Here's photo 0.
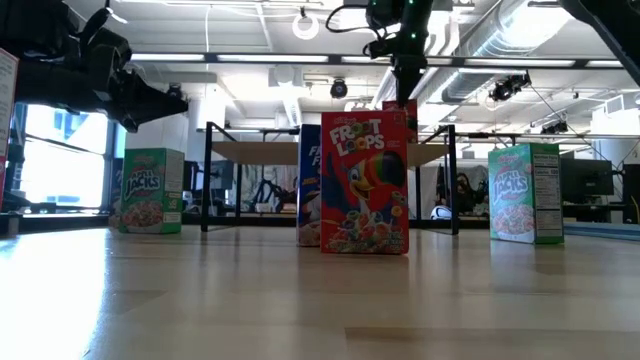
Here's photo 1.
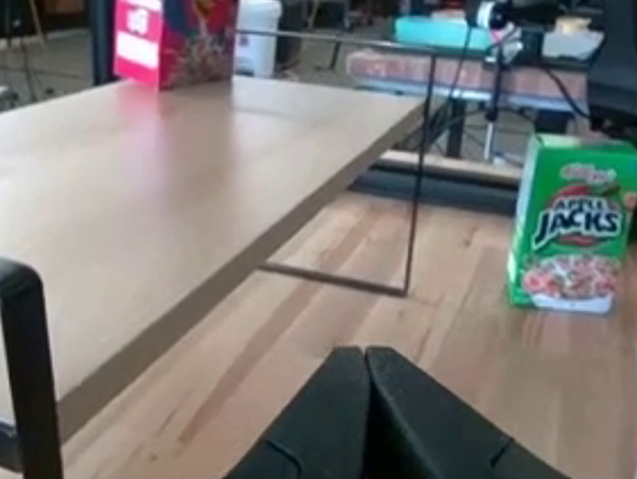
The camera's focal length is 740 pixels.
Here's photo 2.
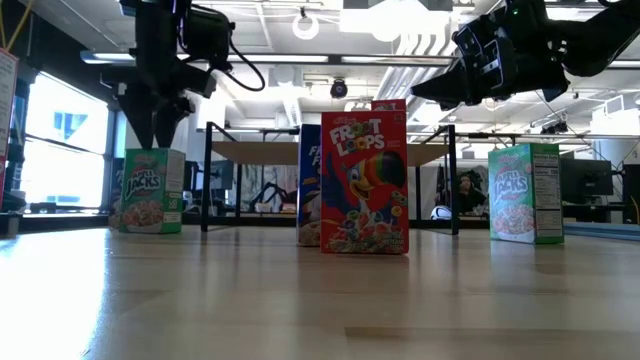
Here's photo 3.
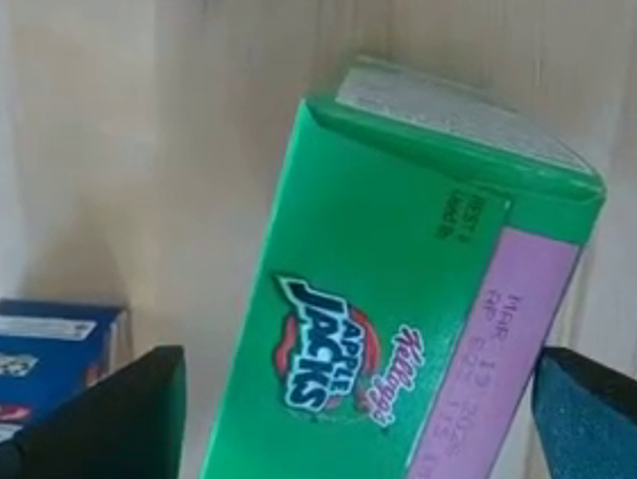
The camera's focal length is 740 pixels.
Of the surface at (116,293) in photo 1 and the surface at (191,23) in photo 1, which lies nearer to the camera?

the surface at (116,293) in photo 1

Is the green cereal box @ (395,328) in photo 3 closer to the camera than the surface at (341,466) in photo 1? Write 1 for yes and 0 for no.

0

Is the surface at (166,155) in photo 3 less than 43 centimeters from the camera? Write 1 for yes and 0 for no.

1

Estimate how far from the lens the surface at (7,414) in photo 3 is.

about 17.5 centimeters

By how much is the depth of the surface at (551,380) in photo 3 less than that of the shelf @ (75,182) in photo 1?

19.6 centimeters

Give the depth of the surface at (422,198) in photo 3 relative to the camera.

about 10.2 centimeters

